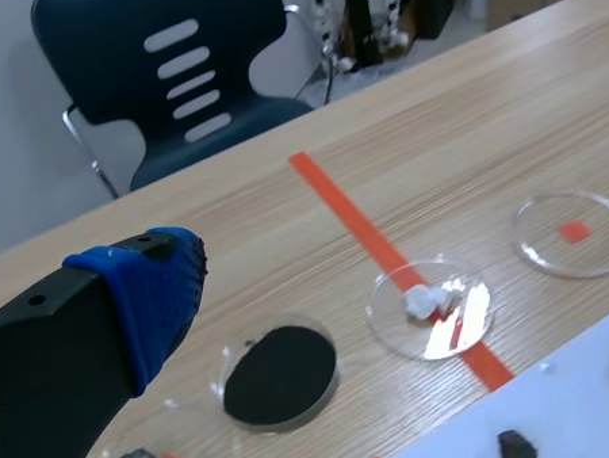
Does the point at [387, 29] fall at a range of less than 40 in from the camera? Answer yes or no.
No.
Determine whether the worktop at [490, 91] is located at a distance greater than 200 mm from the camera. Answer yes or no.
Yes.
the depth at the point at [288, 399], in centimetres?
Depth: 34.4 cm.
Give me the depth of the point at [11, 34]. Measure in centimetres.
Close to 97.0 cm.
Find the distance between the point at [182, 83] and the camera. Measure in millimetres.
Roughly 1080 mm from the viewpoint.
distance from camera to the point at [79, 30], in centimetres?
Its depth is about 90.0 cm.
